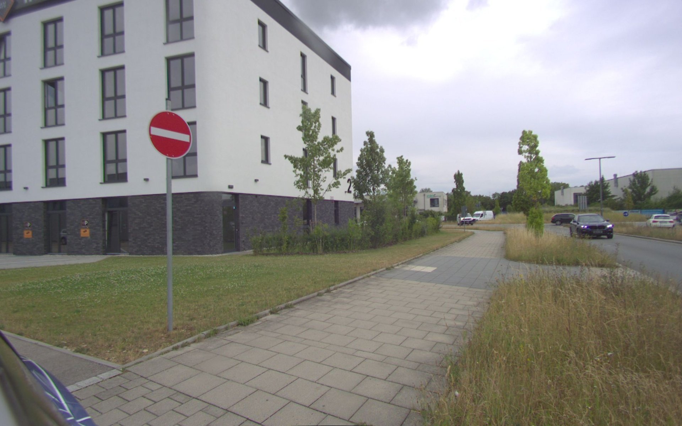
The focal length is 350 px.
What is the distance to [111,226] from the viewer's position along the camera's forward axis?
18566mm

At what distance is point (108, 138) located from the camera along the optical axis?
18.6 meters

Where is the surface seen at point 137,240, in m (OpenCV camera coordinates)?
(-9.71, 1.35, 17.39)

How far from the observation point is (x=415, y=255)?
13.1 metres

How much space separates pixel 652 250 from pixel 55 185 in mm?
29074

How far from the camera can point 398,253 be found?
13.7 m

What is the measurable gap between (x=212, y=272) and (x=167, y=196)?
353 inches

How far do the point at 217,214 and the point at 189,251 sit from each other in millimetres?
2149

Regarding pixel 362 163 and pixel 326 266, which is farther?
pixel 362 163

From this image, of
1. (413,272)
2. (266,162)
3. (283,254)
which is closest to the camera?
(413,272)

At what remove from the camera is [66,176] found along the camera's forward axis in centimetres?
1877

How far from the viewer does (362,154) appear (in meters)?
22.0

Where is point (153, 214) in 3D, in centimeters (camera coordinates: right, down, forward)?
(-883, 14, 1716)

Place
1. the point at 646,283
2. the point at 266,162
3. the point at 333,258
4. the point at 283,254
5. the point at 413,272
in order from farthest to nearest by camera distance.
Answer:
1. the point at 266,162
2. the point at 283,254
3. the point at 333,258
4. the point at 413,272
5. the point at 646,283

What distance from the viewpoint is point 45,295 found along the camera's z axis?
24.7ft

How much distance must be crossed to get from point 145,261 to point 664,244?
24019 millimetres

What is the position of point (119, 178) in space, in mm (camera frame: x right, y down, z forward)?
(-11158, -1653, 18305)

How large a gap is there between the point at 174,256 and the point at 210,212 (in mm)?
2729

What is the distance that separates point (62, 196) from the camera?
18.8 meters

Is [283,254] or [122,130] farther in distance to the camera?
[122,130]

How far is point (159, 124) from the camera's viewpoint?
451cm

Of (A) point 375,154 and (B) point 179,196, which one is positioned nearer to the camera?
(B) point 179,196

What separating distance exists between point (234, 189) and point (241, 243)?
8.84ft
